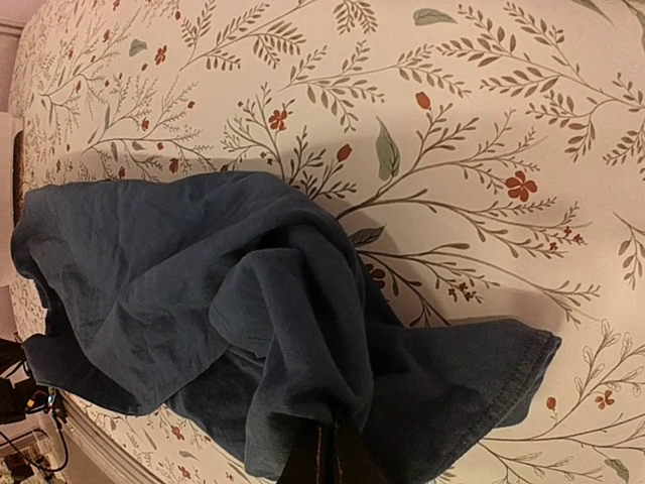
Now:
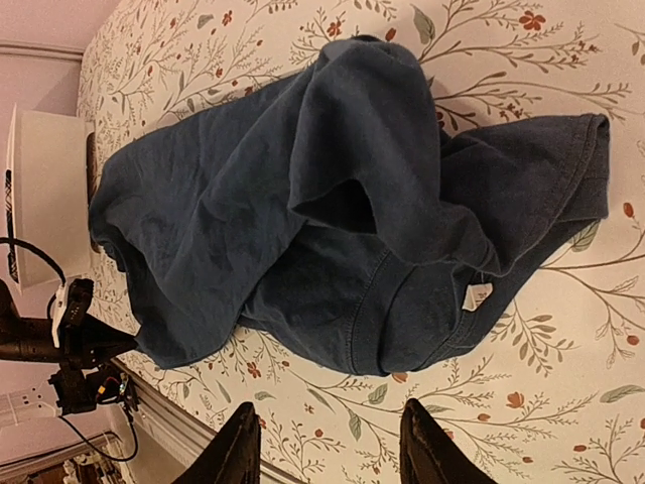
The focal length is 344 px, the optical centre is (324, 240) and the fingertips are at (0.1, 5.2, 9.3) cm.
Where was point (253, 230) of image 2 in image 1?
[173, 335]
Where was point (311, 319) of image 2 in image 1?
[231, 433]
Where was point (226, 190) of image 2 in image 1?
[144, 304]
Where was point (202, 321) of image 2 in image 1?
[125, 389]
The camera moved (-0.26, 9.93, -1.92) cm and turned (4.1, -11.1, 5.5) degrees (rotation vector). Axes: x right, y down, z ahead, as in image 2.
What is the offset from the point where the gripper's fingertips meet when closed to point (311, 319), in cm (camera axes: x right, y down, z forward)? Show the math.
In image 1: (231, 433)
Lens distortion: too large to triangulate
Depth by eye ≈ 21.5 cm
Right of the camera = (x − centre x) × depth ÷ focal length = (311 − 324) × 21.5 ÷ 344 = -0.8 cm
Down from the camera = (y − centre y) × depth ÷ focal length = (319 − 240) × 21.5 ÷ 344 = 4.9 cm
Offset = (right, down, depth) − fingertips = (-0.8, 4.9, 21.5) − (0.1, 5.2, 9.3) = (-0.9, -0.3, 12.2) cm
Between the fingers? no
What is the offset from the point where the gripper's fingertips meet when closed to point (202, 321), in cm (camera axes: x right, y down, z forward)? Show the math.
In image 1: (125, 389)
Lens distortion: too large to triangulate
Depth by eye ≈ 31.0 cm
Right of the camera ≈ -11.7 cm
Down from the camera ≈ 7.8 cm
Offset = (right, down, depth) − fingertips = (-11.7, 7.8, 31.0) − (0.1, 5.2, 9.3) = (-11.8, 2.6, 21.7) cm
Between the fingers? no
